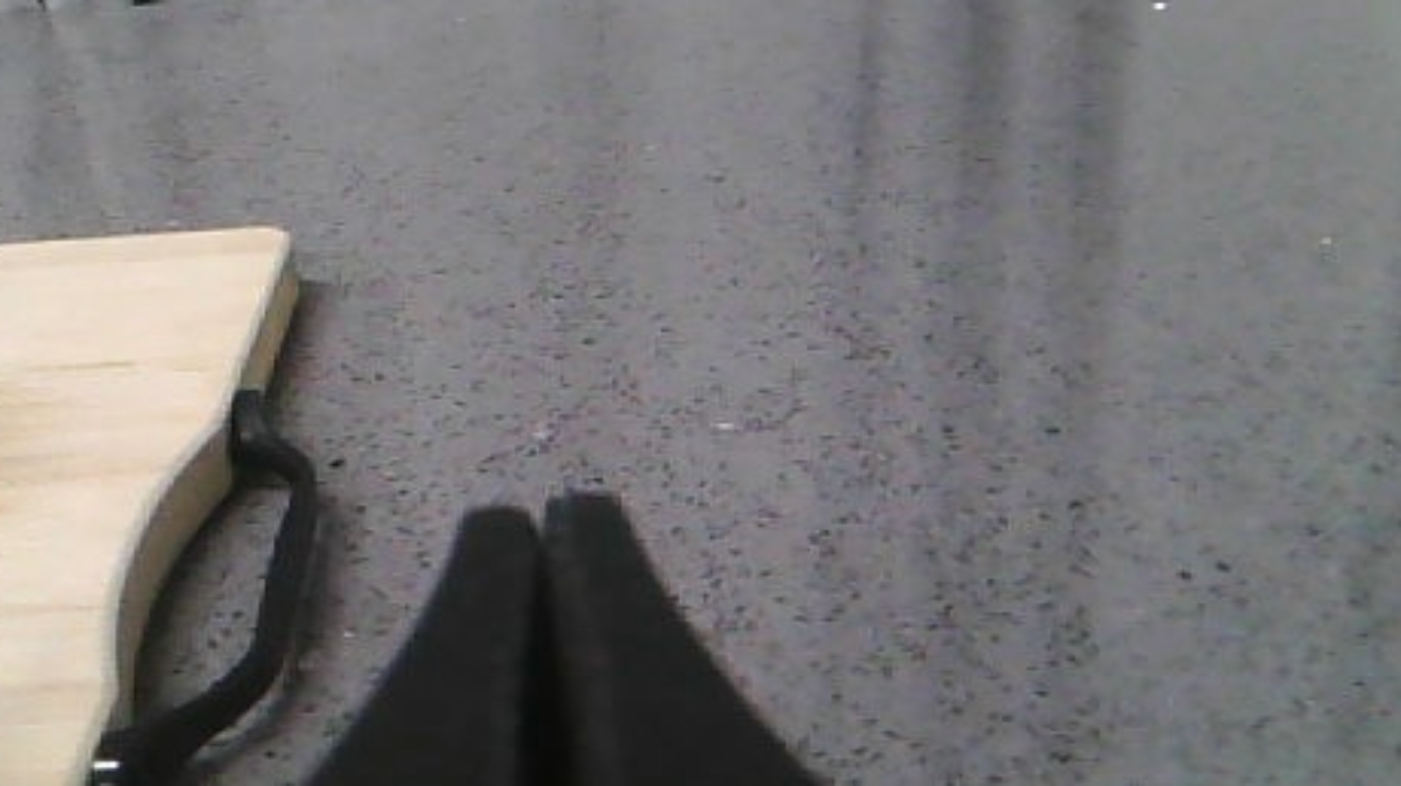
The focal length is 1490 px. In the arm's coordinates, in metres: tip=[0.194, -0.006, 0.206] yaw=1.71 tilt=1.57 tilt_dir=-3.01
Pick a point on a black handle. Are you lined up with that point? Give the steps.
Black handle: pixel (284, 568)
Where the gripper would land if lowered straight down: below the picture
Gap right in the picture ≈ -0.055 m
Gap up in the picture ≈ 0.129 m
Picture right, in the arm's axes = (cos(yaw), sin(yaw)) = (cos(1.71), sin(1.71)) = (-0.139, 0.990)
Picture up, in the arm's axes = (-sin(yaw), cos(yaw)) = (-0.990, -0.139)
Move = gap right × picture right + gap up × picture up = -0.055 × (-0.139, 0.990) + 0.129 × (-0.990, -0.139) = (-0.120, -0.072) m
Goal = tip + move = (0.194, -0.006) + (-0.120, -0.072) = (0.074, -0.078) m
Distance to move = √((-0.120)² + (-0.072)²) = 0.140 m
Lined up (within 0.02 m)? 0.140 ≥ 0.02, so no
